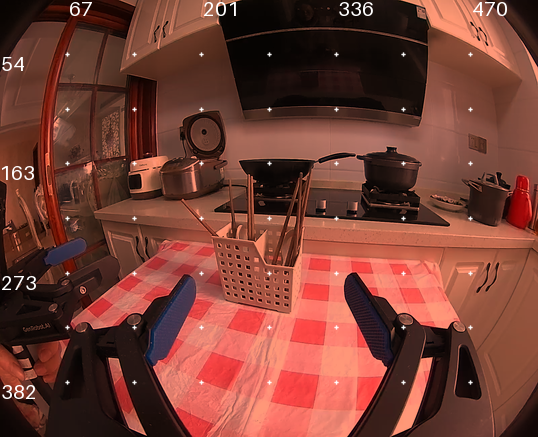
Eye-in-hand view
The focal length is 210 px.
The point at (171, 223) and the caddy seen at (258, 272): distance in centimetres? ~47.2 cm
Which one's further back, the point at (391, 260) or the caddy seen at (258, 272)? The point at (391, 260)
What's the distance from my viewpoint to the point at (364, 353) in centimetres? ~26.1 cm
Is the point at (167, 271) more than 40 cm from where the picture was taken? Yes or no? Yes
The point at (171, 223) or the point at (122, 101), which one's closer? The point at (171, 223)
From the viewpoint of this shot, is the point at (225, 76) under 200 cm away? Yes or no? Yes
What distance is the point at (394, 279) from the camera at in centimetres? ~43.7 cm
